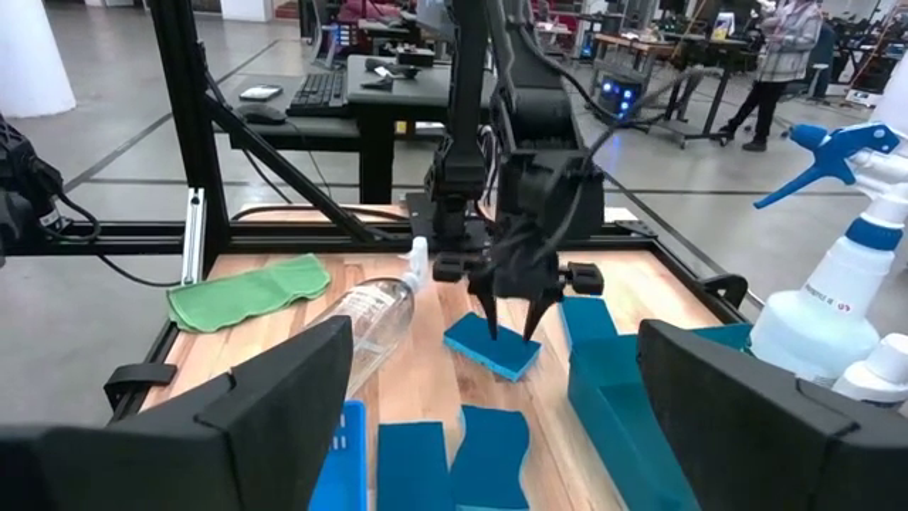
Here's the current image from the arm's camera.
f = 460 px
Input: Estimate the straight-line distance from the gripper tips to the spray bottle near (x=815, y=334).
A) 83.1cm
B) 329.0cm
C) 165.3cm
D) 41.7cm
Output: D)
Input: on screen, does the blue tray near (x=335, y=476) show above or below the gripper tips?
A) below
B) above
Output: A)
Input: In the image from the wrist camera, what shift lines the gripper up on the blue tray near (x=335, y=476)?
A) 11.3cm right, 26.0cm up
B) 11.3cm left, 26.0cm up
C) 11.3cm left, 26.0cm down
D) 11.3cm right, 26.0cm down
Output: C)
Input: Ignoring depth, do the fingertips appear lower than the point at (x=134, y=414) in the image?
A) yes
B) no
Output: B)
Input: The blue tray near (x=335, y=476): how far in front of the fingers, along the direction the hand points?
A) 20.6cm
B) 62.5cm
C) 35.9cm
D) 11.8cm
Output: A)
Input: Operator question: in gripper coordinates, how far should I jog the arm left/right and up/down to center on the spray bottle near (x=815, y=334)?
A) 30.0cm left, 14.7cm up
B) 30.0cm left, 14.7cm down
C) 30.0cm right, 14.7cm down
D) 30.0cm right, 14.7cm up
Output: C)
